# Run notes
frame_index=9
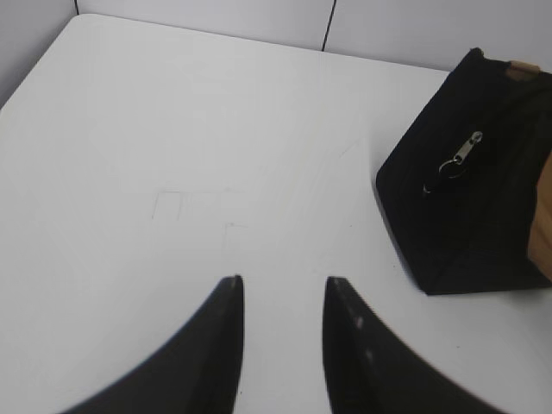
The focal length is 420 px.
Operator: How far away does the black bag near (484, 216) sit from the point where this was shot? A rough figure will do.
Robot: Approx. 31 centimeters
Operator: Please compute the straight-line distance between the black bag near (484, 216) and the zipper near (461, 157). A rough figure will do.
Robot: Approx. 5 centimeters
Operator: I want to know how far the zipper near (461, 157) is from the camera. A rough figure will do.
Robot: Approx. 32 centimeters
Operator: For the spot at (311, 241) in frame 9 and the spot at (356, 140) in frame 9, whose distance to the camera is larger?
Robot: The spot at (356, 140) in frame 9
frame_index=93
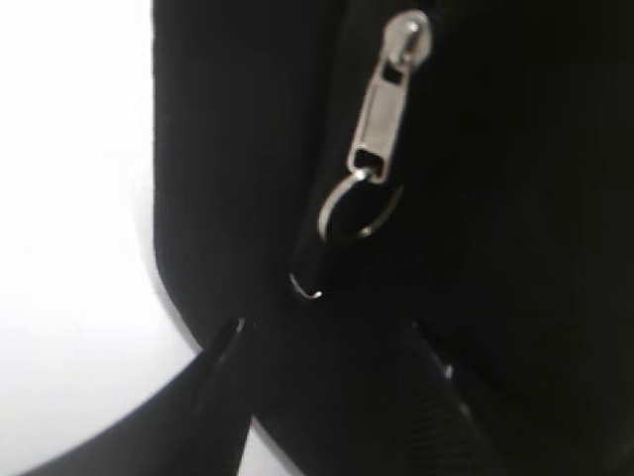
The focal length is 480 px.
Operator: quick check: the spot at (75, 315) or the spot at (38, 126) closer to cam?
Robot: The spot at (75, 315)
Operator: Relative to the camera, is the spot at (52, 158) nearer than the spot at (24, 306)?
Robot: No
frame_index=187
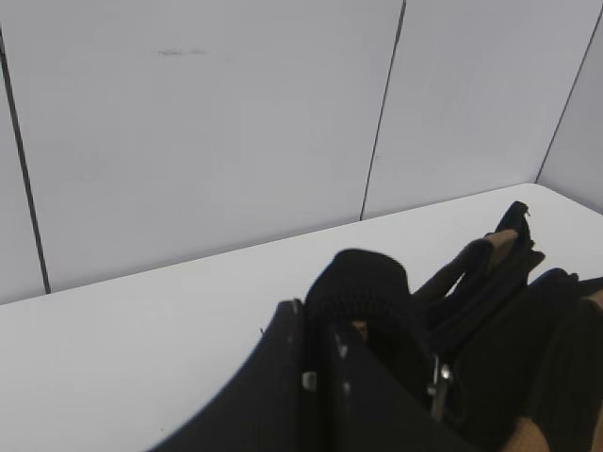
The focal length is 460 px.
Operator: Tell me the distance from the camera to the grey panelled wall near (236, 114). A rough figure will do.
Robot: Approx. 49 centimeters
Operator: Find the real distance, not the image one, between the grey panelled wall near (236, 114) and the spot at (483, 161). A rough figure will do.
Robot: Approx. 44 centimeters
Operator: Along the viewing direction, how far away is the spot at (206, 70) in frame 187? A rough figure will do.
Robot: Approx. 45 centimeters
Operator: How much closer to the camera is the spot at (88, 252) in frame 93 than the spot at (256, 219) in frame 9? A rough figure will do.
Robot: 14 centimeters
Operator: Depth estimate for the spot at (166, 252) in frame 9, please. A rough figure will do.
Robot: Approx. 33 centimeters
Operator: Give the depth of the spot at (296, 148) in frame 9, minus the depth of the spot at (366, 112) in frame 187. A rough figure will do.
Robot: -13 centimeters
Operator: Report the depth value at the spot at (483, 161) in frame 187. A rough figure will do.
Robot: Approx. 74 centimeters
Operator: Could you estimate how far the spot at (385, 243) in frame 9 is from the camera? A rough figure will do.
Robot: Approx. 37 centimeters
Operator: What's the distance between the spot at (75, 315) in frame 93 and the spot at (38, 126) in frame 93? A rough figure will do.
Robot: Approx. 13 centimeters
